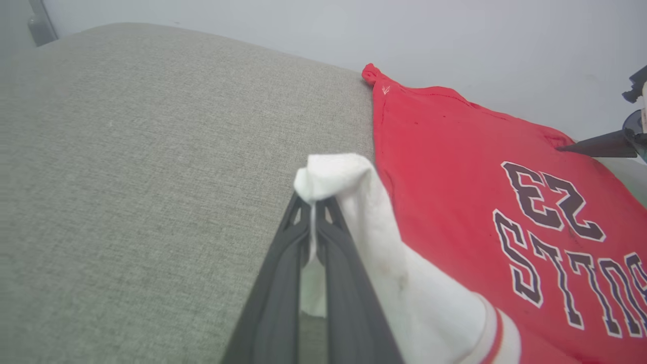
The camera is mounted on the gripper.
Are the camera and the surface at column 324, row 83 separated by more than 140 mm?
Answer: yes
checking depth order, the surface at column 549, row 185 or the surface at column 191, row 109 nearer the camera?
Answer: the surface at column 191, row 109
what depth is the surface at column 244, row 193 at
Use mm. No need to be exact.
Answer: 168 mm
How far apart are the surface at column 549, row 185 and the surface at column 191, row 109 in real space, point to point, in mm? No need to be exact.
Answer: 365 mm
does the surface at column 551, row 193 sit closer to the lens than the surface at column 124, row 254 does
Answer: no
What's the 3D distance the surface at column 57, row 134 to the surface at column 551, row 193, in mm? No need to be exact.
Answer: 436 mm
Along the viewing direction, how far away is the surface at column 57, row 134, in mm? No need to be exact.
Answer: 172 mm
